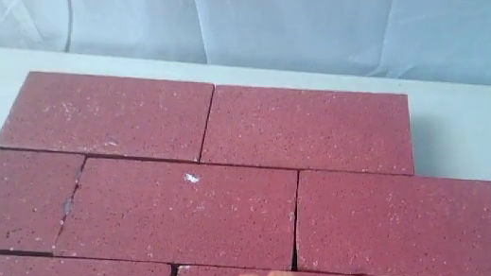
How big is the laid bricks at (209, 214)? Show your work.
Real span ≈ 23.7 cm
Edges: (71, 206), (295, 220)
Span in the image = √((295 - 71)² + (220 - 206)²) = 224 px
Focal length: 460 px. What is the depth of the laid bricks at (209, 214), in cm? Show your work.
Distance = focal length · real span / span in the image = 460 · 23.7 / 224 = 48.7 cm
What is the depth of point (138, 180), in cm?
51.4
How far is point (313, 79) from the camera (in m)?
0.672
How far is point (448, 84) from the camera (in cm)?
65.3
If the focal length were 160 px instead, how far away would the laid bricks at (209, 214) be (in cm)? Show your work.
Distance = focal length · real span / span in the image = 160 · 23.7 / 224 = 16.9 cm
